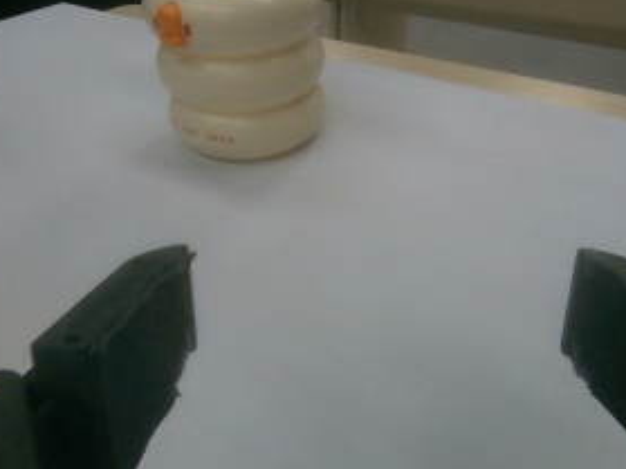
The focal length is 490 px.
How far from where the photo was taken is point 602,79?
6.285ft

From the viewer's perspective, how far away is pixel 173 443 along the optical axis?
0.566 ft

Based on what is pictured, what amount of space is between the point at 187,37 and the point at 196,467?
0.21 m

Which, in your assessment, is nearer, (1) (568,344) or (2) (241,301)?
(1) (568,344)

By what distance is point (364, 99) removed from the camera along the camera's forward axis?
0.38m

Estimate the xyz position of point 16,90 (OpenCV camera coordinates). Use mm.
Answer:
(-240, -117, 405)

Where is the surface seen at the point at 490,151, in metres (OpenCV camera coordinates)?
(0.116, -0.054, 0.314)

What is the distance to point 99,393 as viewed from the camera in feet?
0.21

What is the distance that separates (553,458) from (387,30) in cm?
205.5

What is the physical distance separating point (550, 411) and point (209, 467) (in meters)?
0.12

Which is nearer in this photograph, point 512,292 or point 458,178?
point 512,292

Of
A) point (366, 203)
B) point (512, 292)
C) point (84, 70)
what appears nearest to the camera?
point (512, 292)

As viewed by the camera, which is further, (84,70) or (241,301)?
(84,70)

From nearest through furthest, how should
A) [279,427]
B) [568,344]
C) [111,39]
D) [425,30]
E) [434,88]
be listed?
[568,344]
[279,427]
[434,88]
[111,39]
[425,30]

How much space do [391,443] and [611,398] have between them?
10.0 cm

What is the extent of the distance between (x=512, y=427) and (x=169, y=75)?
25.3cm

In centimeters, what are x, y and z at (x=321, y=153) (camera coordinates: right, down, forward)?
(0.6, -5.2, 31.6)

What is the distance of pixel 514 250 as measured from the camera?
0.792 feet

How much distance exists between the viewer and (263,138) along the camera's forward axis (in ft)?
0.97

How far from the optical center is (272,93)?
28.3cm

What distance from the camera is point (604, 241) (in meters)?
0.24

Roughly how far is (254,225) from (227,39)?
0.10 meters

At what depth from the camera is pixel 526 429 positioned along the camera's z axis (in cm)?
17.0
